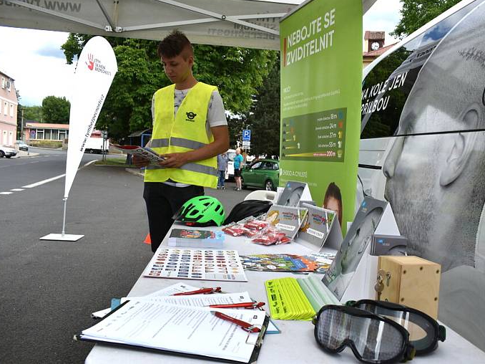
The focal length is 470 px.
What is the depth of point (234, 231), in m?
2.754
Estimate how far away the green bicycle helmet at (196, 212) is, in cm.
278.9
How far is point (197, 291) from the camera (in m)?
1.519
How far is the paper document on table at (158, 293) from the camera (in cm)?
153.3
